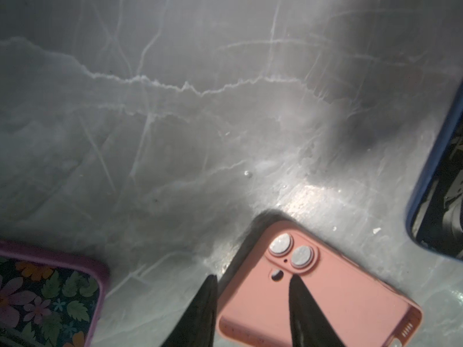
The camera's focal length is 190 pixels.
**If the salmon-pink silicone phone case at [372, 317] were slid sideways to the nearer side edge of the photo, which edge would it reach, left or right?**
right

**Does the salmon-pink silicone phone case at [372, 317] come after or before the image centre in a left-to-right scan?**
after

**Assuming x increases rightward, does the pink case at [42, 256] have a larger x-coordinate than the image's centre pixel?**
no

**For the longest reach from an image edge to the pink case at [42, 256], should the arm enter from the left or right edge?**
right

